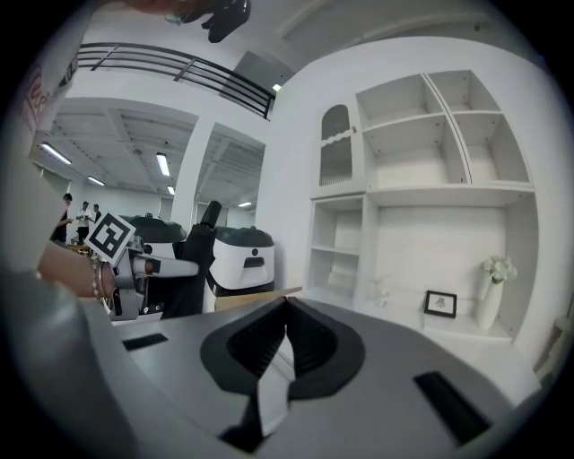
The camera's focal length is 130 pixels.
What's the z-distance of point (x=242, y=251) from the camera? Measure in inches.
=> About 33.6 in.
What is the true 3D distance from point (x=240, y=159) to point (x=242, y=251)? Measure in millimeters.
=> Roughly 2462 mm in a straight line.
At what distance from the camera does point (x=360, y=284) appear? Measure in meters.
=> 0.497 m from the camera.
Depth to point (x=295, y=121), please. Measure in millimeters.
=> I'd estimate 1322 mm.
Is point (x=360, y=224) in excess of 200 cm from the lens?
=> Nope.
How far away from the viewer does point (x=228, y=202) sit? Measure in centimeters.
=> About 577.2 cm from the camera.
